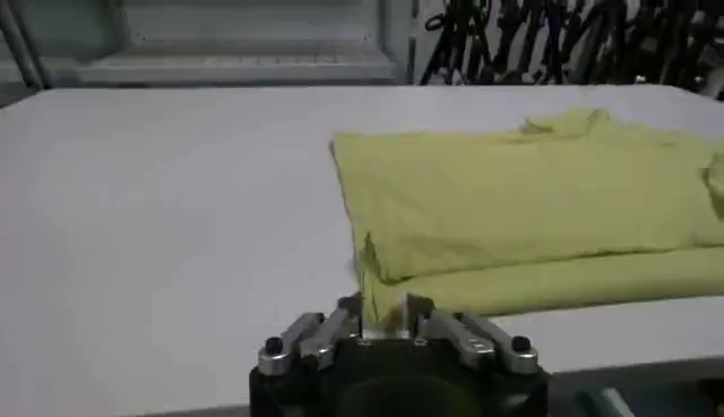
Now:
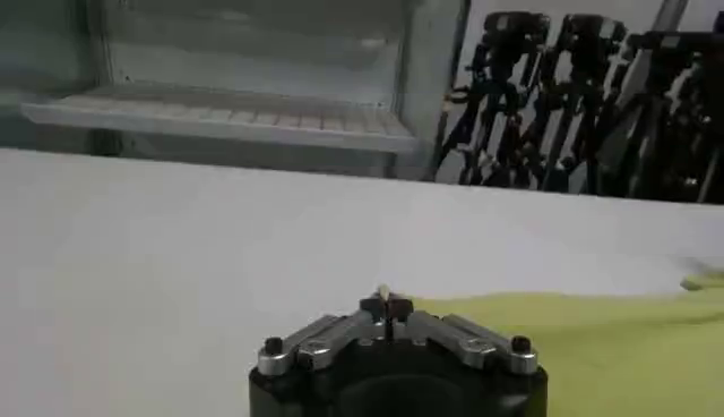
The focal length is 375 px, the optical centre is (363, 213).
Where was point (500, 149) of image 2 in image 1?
[469, 67]
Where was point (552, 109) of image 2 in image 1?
[515, 26]
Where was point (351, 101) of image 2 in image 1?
[340, 39]
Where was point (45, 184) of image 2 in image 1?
[142, 104]
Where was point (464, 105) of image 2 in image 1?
[439, 31]
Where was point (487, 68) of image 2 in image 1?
out of view
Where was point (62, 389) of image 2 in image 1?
[203, 168]
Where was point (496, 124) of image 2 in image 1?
[466, 44]
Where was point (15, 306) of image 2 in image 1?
[165, 148]
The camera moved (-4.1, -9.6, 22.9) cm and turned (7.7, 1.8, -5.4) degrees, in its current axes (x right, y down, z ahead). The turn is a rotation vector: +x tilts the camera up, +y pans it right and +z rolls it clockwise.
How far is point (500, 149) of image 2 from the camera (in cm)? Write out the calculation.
Same point in image 1: (469, 67)
Lens distortion: small
Without the rotation = (469, 67) rotated by (-7.7, -1.8, 5.4) degrees = (463, 133)
Shift in x = 463 − 500 = -37 px
Pixels from centre = 463 − 363 = 100 px
Depth = (focal length × move right − pixels from centre × move ahead) ÷ shift = (375 × (-4.1) − 100 × 22.9) ÷ (-37) = (-1537.5 − 2290) ÷ (-37) = -3827.5 ÷ (-37) = 103.4 cm
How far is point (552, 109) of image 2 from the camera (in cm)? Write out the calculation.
Same point in image 1: (515, 26)
Lens distortion: small
Without the rotation = (515, 26) rotated by (-7.7, -1.8, 5.4) degrees = (507, 100)
Shift in x = 507 − 552 = -45 px
Pixels from centre = 507 − 363 = 144 px
Depth = (focal length × move right − pixels from centre × move ahead) ÷ shift = (375 × (-4.1) − 144 × 22.9) ÷ (-45) = (-1537.5 − 3297.6) ÷ (-45) = -4835.1 ÷ (-45) = 107.4 cm
